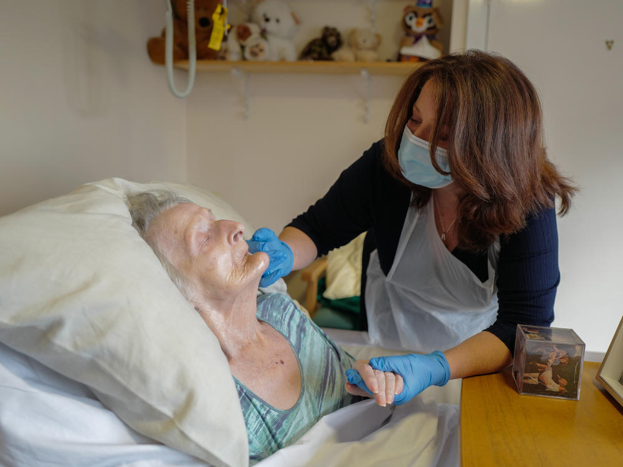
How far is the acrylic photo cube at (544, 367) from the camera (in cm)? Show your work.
Edge pixels: (513, 358), (582, 366)
Actual size: about 13.1 cm
Size in the image = sqrt((582 - 513)^2 + (366 - 358)^2) = 69 px
Focal length: about 510 px
Distance from the camera = focal length * actual size / size in the image = 510 * 13.1 / 69 = 96.8 cm
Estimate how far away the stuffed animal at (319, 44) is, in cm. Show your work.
Edge pixels: (334, 27), (301, 60)
Actual size: about 25.7 cm
Size in the image = sqrt((334 - 301)^2 + (60 - 27)^2) = 47 px
Distance from the camera = focal length * actual size / size in the image = 510 * 25.7 / 47 = 278.9 cm
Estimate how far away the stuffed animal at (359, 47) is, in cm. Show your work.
Edge pixels: (331, 55), (378, 55)
Actual size: about 25.3 cm
Size in the image = 378 - 331 = 47 px
Distance from the camera = focal length * actual size / size in the image = 510 * 25.3 / 47 = 274.5 cm
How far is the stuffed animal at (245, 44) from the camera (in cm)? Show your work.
Edge pixels: (222, 45), (268, 45)
Actual size: about 25.1 cm
Size in the image = 268 - 222 = 46 px
Distance from the camera = focal length * actual size / size in the image = 510 * 25.1 / 46 = 278.3 cm
